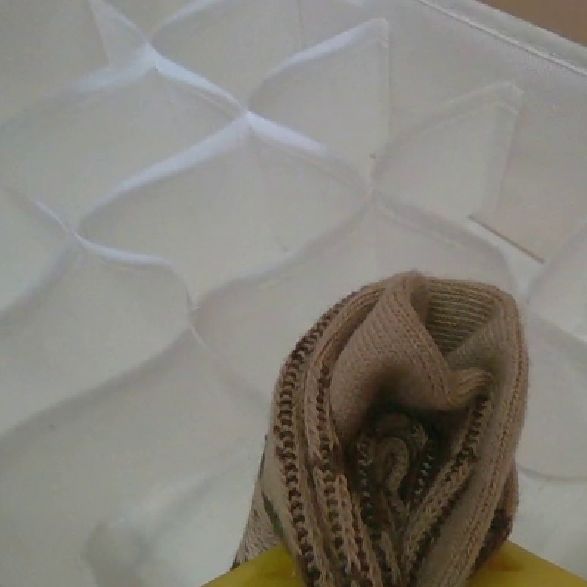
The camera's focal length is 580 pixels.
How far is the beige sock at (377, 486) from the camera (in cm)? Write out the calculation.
Actual span ~ 3.5 cm
Endpoints: (262, 459), (510, 517)
Span in the image = sqrt((510 - 262)**2 + (517 - 459)**2) = 255 px
Distance = focal length * actual span / span in the image = 580 * 3.5 / 255 = 8.0 cm
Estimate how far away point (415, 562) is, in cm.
7.3
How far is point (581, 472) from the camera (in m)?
0.24
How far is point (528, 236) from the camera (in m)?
0.28
